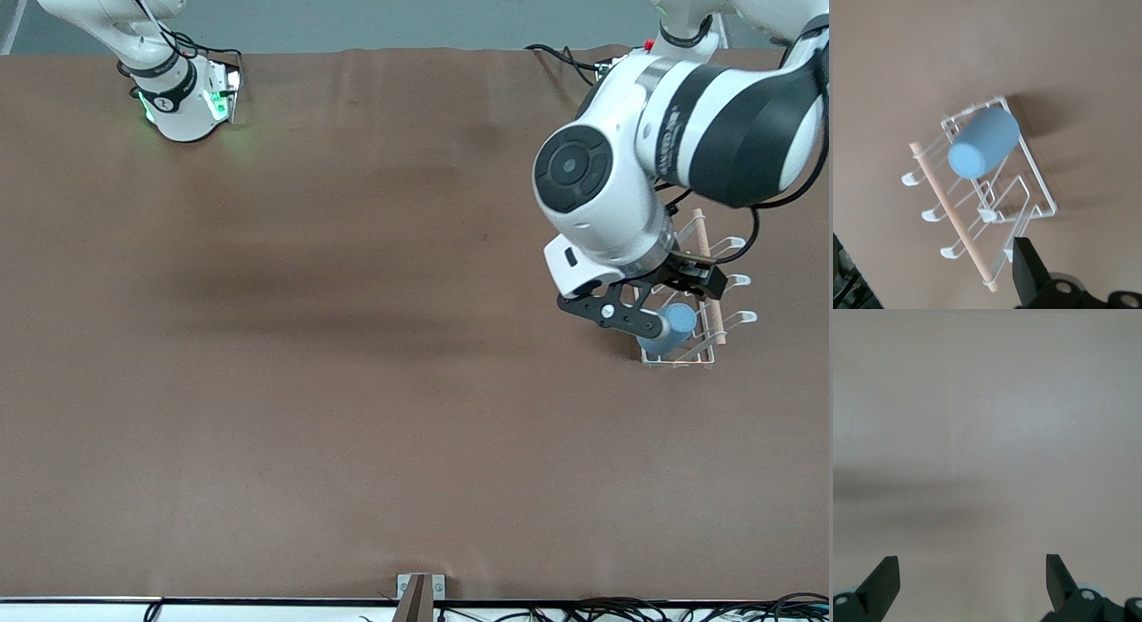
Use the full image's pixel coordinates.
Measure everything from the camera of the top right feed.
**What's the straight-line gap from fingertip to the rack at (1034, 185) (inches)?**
about 16.1 in

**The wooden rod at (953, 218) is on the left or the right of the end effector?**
right

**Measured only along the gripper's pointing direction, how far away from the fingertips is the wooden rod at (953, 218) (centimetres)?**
about 24.4 cm

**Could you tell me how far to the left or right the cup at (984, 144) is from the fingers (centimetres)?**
6.0 cm to the right

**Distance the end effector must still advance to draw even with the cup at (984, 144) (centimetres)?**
about 21.2 cm

